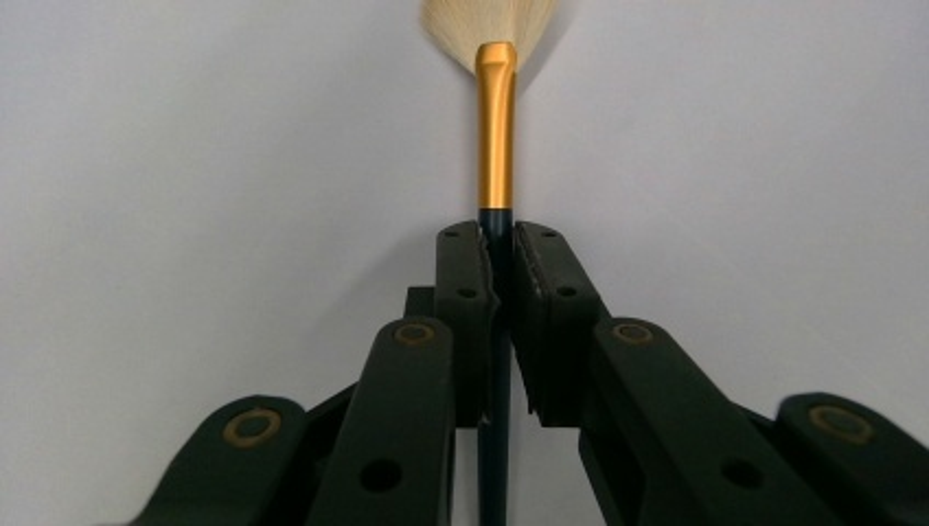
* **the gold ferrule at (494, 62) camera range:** 9 centimeters.
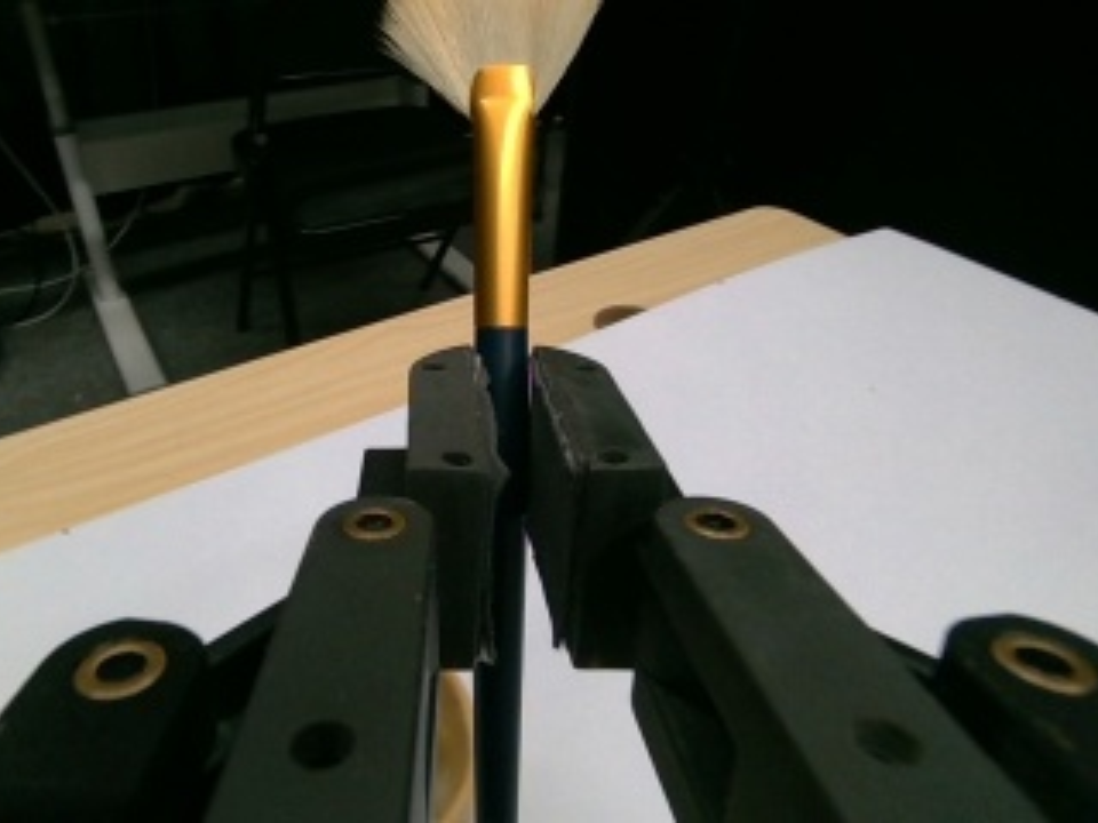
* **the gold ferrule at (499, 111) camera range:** 9 centimeters.
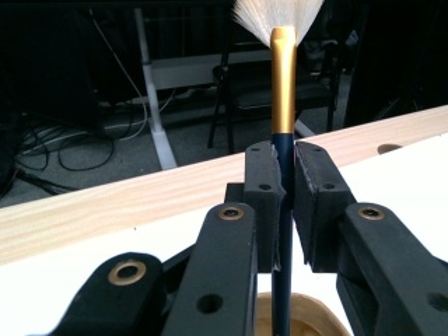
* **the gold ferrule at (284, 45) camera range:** 10 centimeters.
